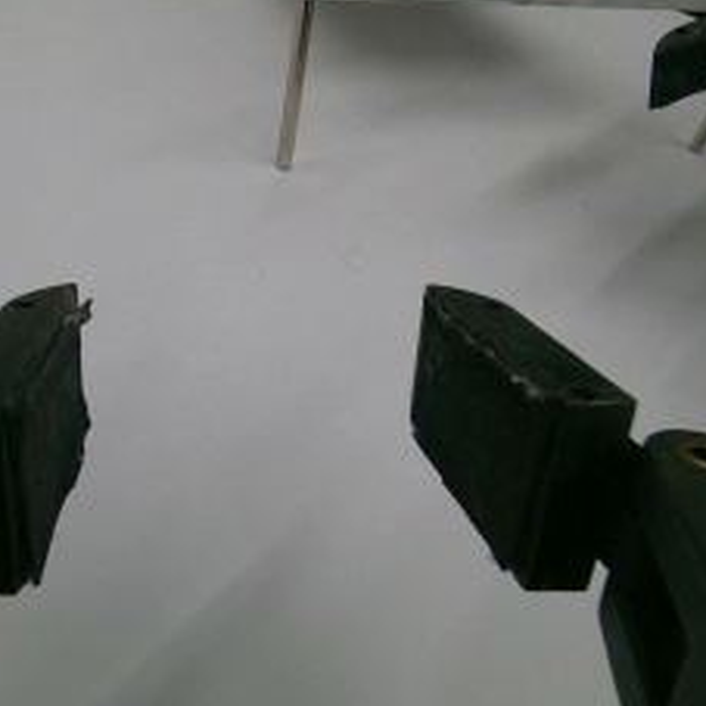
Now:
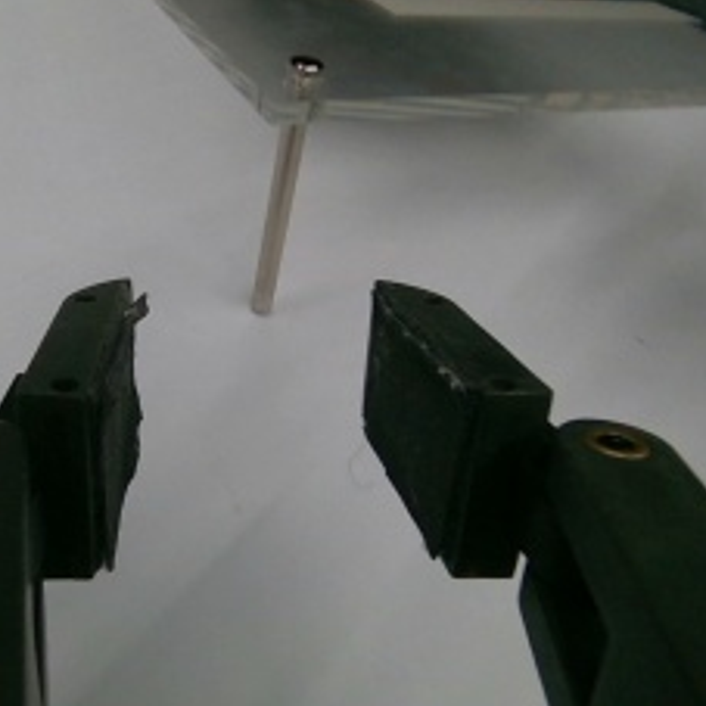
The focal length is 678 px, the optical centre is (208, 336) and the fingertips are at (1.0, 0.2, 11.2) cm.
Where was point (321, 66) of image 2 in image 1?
out of view
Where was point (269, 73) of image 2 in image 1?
out of view
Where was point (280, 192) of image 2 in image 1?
[299, 56]
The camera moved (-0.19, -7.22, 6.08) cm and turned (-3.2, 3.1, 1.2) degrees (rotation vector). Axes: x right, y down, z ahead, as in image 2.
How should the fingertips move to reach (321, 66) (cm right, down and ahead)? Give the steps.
In image 1: out of view, so can't triangulate
Depth by eye ≈ 15.1 cm
Right of the camera = (x - centre x) * depth / focal length = (321 - 208) * 15.1 / 678 = 2.5 cm
Down from the camera = (y - centre y) * depth / focal length = (66 - 336) * 15.1 / 678 = -6.0 cm
From the fingertips = (right, down, depth) - fingertips = (2.5, -6.0, 15.1) - (1.0, 0.2, 11.2) = (1.5, -6.2, 3.9) cm
Between the fingers? no
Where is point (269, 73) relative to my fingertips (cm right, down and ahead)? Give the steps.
In image 1: out of view, so can't triangulate
Depth by eye ≈ 15.4 cm
Right of the camera = (x - centre x) * depth / focal length = (269 - 208) * 15.4 / 678 = 1.4 cm
Down from the camera = (y - centre y) * depth / focal length = (73 - 336) * 15.4 / 678 = -6.0 cm
From the fingertips = (right, down, depth) - fingertips = (1.4, -6.0, 15.4) - (1.0, 0.2, 11.2) = (0.4, -6.2, 4.2) cm
Between the fingers? no
